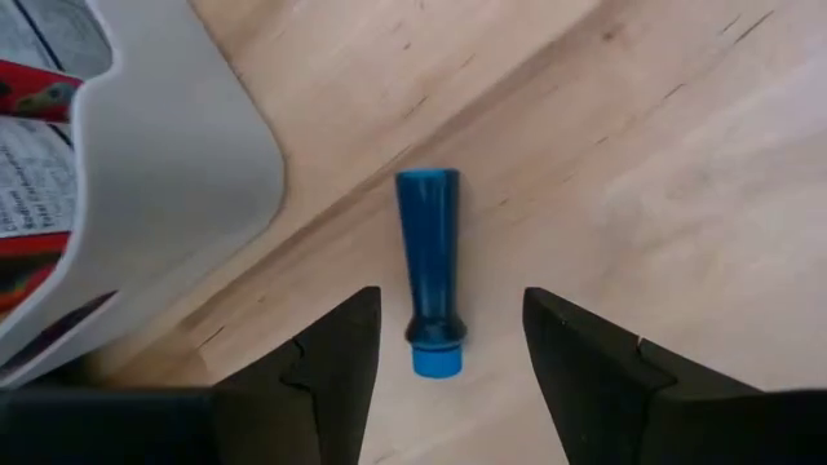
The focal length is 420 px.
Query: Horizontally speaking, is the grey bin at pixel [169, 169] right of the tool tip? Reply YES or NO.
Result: NO
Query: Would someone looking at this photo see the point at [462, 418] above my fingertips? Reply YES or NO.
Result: NO.
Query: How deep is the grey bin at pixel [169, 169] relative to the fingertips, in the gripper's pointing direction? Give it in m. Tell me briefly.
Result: Approximately 0.005 m.
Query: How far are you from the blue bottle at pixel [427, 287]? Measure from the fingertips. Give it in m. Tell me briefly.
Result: About 0.024 m straight-line.
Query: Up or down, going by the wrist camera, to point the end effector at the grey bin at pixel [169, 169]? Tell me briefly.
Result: Up, in the camera frame.
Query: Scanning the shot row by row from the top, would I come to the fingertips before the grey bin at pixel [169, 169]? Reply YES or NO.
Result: NO.
